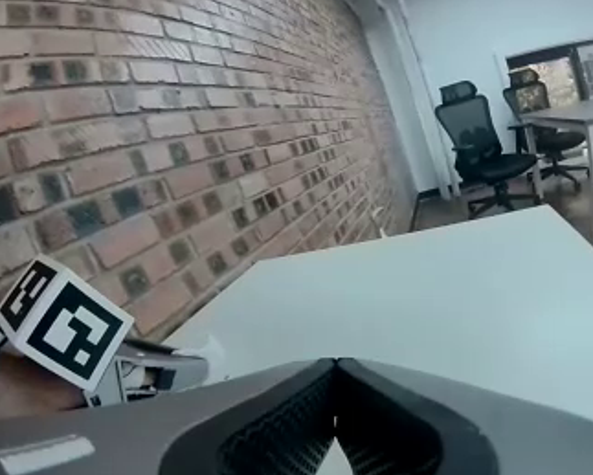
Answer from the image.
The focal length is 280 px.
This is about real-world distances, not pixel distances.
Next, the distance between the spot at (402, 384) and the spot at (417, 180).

A string stretched from the spot at (402, 384) to the spot at (417, 180) would measure 334.3 cm.

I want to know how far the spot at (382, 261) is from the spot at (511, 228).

Measured point to point, the spot at (382, 261) and the spot at (511, 228) are 19.9 cm apart.

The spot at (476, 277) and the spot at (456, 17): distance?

A straight line from the spot at (476, 277) to the spot at (456, 17) would be 338.7 cm long.

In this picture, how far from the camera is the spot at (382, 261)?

The camera sees the spot at (382, 261) at a depth of 40.8 cm.

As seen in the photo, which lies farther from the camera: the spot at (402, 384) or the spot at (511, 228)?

From the camera's viewpoint, the farther of the spot at (402, 384) and the spot at (511, 228) is the spot at (511, 228).

